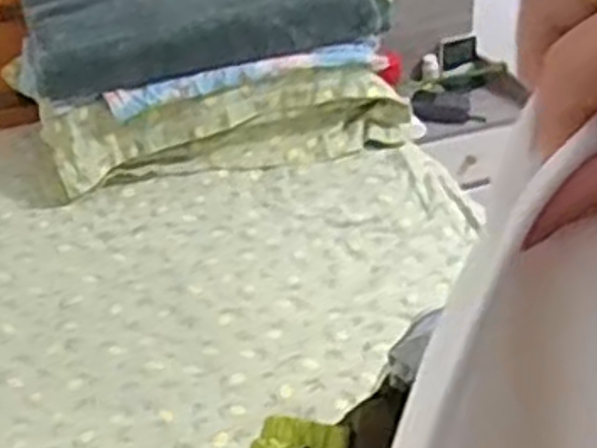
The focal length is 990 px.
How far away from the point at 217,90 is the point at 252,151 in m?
0.142

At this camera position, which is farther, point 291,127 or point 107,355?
point 291,127

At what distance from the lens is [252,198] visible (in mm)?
1661

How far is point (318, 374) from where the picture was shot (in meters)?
1.256

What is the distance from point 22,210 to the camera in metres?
1.642

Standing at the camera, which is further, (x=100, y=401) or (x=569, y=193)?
(x=100, y=401)

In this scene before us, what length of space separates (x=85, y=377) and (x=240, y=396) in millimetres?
218

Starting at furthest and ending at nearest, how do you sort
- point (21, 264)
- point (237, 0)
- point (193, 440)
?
point (237, 0), point (21, 264), point (193, 440)

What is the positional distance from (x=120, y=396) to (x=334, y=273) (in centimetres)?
36.5

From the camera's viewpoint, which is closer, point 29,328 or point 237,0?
point 29,328

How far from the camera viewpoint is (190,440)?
1185 mm

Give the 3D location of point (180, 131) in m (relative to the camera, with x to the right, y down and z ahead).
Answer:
(-0.209, -0.164, 1.734)

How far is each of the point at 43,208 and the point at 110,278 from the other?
0.255 meters

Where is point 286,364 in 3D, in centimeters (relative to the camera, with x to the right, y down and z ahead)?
(-1.6, 18.3, 128.6)

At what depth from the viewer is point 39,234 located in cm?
159.0

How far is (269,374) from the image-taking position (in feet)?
4.189

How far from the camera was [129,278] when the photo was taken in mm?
1478

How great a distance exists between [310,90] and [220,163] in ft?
0.671

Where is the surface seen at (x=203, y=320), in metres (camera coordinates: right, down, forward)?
(-0.133, 0.135, 1.380)

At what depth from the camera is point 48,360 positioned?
133.2 cm

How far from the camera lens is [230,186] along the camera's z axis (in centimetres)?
169.4

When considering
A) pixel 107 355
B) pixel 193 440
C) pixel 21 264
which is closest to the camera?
pixel 193 440

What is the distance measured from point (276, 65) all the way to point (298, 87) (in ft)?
0.186
